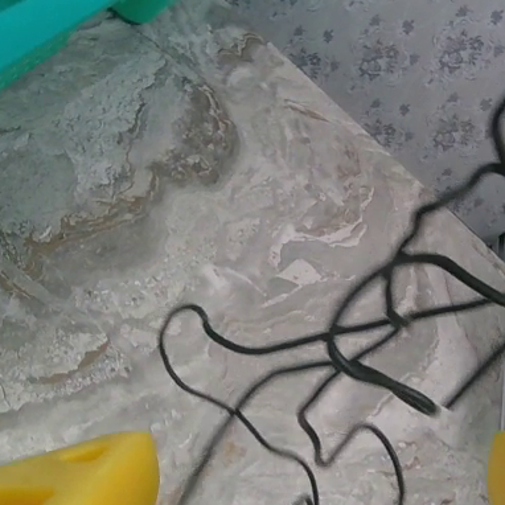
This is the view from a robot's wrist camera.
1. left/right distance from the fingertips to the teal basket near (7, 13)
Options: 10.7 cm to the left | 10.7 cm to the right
10.7 cm to the left
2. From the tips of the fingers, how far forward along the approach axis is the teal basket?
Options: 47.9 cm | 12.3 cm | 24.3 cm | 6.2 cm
12.3 cm
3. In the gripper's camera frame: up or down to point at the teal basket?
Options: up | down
up
